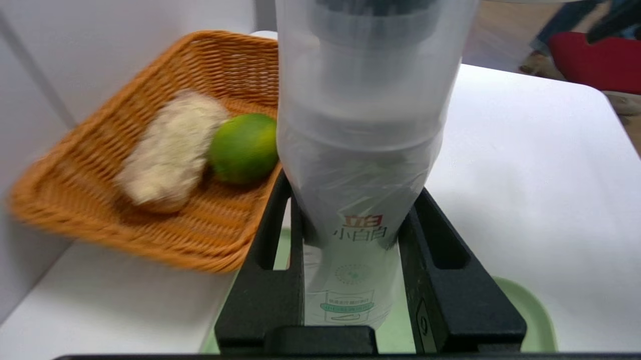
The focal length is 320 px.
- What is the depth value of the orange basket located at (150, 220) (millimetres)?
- 311 mm
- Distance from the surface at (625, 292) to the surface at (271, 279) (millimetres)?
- 363 mm
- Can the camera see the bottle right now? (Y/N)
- Y
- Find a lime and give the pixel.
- (244, 147)
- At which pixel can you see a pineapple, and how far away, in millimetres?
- I can't tell, because I don't see any pineapple.
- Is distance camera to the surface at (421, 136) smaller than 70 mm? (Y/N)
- N
